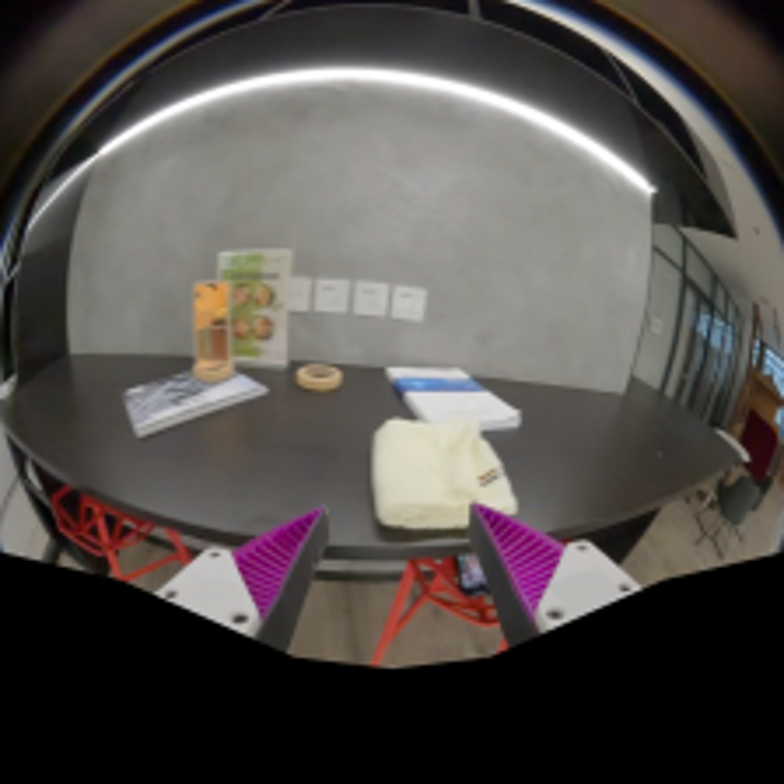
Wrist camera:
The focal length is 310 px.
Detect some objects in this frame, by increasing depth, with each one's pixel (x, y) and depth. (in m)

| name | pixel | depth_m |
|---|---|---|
| cream folded towel | [421, 474] | 0.374 |
| gray magazine | [180, 397] | 0.521 |
| tape roll | [204, 369] | 0.598 |
| blue and white book | [432, 393] | 0.665 |
| tape roll | [323, 376] | 0.710 |

